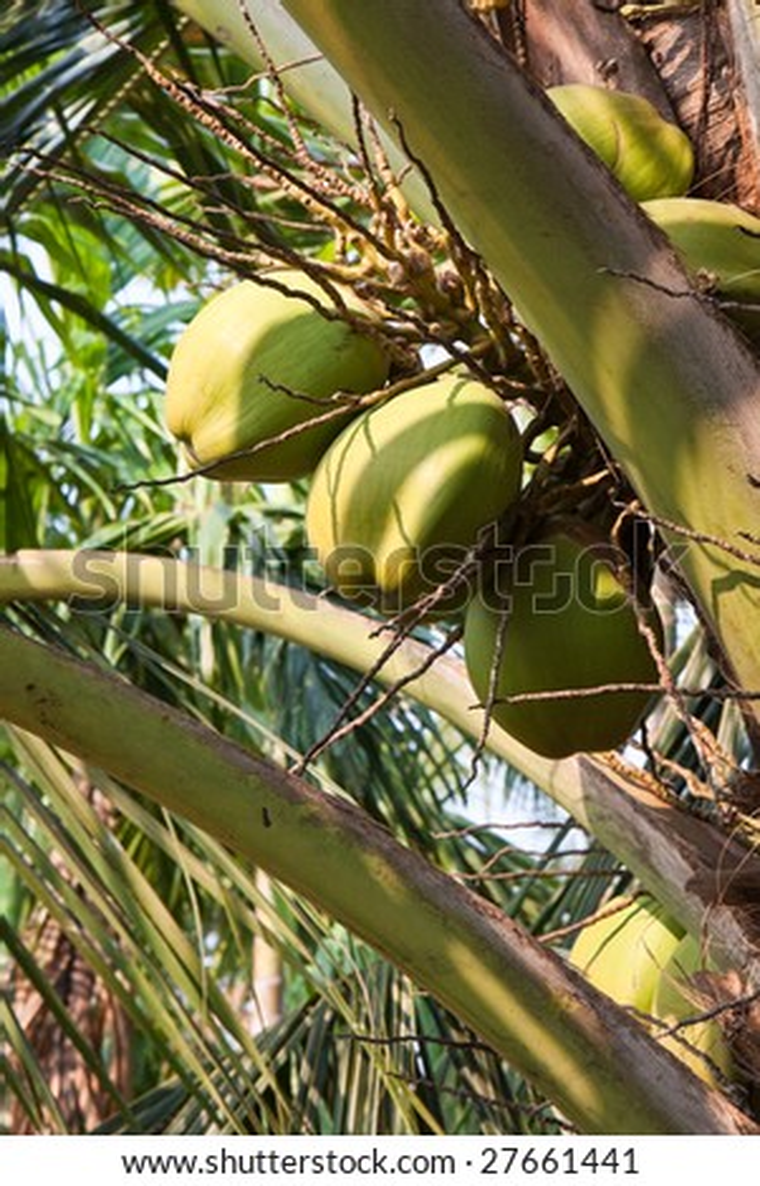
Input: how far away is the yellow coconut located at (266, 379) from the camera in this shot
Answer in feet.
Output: Approx. 8.8 feet.
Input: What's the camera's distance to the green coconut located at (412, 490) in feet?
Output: Approx. 8.8 feet.
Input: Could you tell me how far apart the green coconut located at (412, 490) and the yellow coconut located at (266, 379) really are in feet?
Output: Approx. 0.6 feet.
